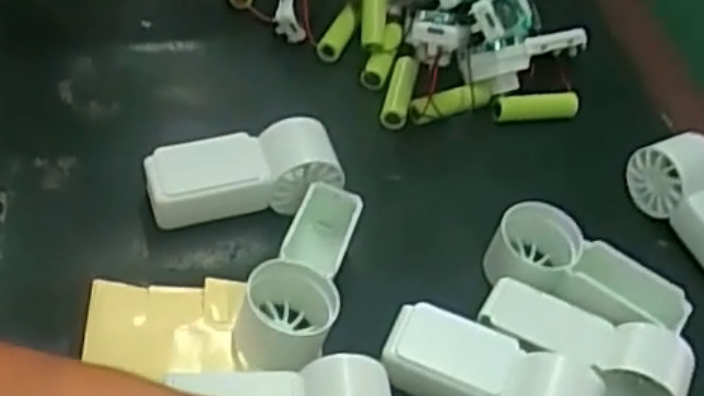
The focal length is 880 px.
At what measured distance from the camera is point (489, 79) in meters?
0.519

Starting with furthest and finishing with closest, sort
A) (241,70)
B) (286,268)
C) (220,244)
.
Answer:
(241,70) > (220,244) > (286,268)

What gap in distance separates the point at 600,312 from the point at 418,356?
95 millimetres

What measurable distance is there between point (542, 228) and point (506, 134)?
89 millimetres

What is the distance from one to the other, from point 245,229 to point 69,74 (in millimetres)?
140

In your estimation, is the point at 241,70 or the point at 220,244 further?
the point at 241,70

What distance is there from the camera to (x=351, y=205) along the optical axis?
1.386 ft

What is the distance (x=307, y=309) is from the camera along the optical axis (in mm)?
402

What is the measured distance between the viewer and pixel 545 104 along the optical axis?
53.2cm

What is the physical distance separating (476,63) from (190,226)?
0.649 ft

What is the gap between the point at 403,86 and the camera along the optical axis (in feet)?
1.693

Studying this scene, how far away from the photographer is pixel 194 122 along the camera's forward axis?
46.8 centimetres

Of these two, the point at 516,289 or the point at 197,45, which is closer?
the point at 516,289

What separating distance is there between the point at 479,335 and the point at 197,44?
0.871 ft

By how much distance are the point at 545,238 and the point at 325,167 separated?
119mm

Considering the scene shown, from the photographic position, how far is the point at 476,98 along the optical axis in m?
0.519

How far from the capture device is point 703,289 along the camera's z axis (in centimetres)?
47.6

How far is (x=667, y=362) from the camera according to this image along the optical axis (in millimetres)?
392

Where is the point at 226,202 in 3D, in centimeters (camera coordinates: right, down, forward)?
(-6.0, 0.2, 42.0)

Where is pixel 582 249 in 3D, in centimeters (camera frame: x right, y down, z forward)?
(11.1, 2.5, 43.3)

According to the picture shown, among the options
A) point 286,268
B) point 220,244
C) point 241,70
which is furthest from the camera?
point 241,70

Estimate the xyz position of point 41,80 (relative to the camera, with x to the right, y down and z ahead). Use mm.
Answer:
(-173, -66, 486)
